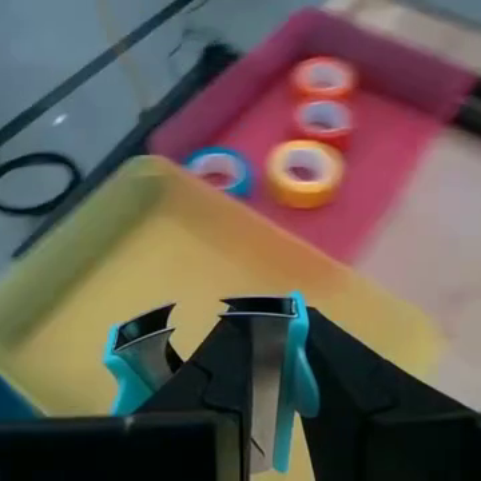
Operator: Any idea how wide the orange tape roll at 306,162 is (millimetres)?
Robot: The estimated width of the orange tape roll at 306,162 is 67 mm.
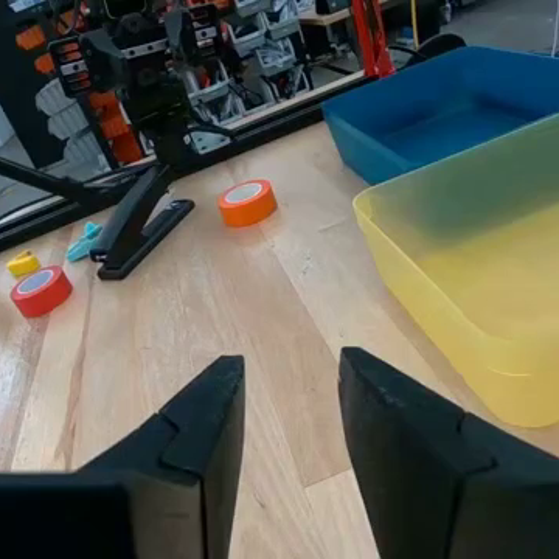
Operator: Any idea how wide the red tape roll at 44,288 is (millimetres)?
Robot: The estimated width of the red tape roll at 44,288 is 51 mm.
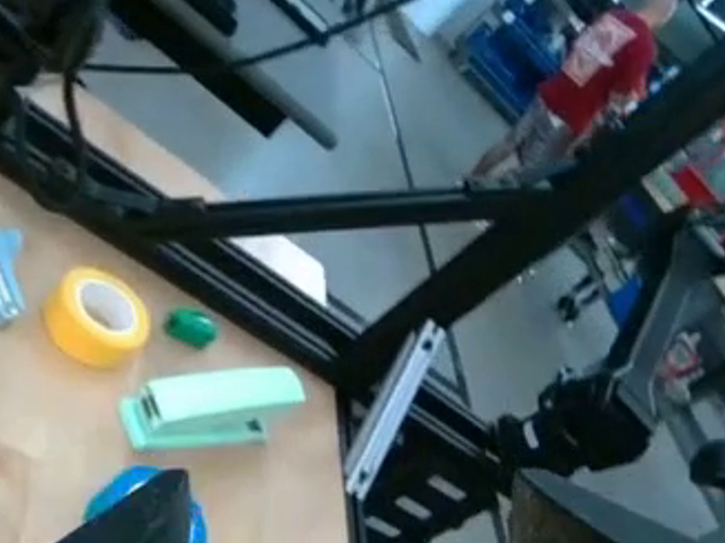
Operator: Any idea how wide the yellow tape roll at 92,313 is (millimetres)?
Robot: The estimated width of the yellow tape roll at 92,313 is 58 mm.
